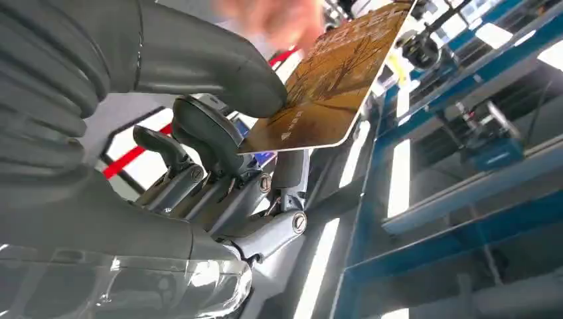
If I'm looking through this camera, how far away is the spot at 490,178? [meters] No need to be exact. Answer in JSON. -> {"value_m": 2.1}
depth of the spot at 518,178
[meters] No need to be exact. Answer in JSON. -> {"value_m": 2.0}
Work out how far the spot at 485,179 is from the camera's viewpoint. [meters] No need to be exact. Answer in JSON. -> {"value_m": 2.1}
Could you estimate how far the spot at 533,177 is from the camera? [meters] No need to be exact. Answer in JSON. -> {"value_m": 2.0}
What distance separates the spot at 493,133 from the camera? [meters] No need to be exact. Answer in JSON. -> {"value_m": 1.9}
